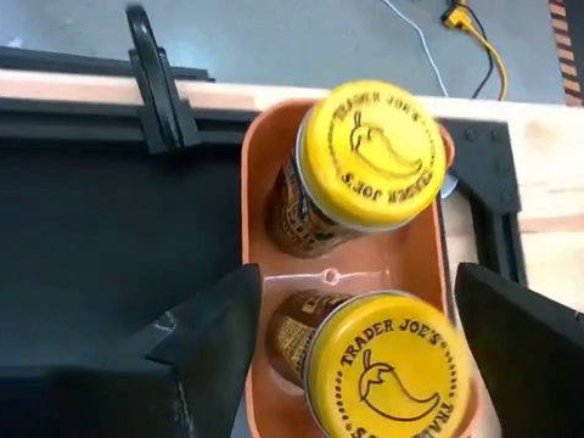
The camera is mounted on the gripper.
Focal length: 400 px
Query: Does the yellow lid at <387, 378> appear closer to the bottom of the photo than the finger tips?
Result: Yes
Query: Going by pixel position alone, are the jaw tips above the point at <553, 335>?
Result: Yes
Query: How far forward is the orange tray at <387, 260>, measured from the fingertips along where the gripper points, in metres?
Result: 0.112 metres
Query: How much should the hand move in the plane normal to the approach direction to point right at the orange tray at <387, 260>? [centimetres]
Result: Right 2.3 centimetres, down 5.0 centimetres
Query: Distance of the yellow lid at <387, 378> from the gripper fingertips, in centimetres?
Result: 3.0 centimetres
